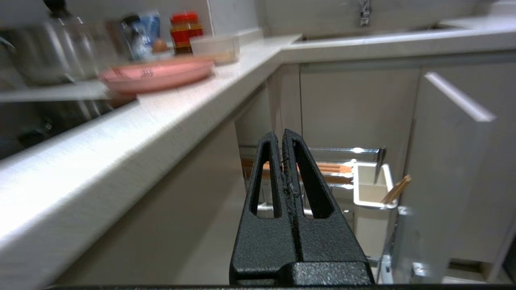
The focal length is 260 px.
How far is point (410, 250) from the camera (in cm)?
69.3
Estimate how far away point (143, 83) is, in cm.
39.2
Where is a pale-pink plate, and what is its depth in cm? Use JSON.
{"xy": [153, 77], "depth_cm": 39.1}
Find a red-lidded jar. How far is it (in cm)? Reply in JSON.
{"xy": [187, 27], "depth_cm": 69.1}
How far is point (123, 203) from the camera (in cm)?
22.5
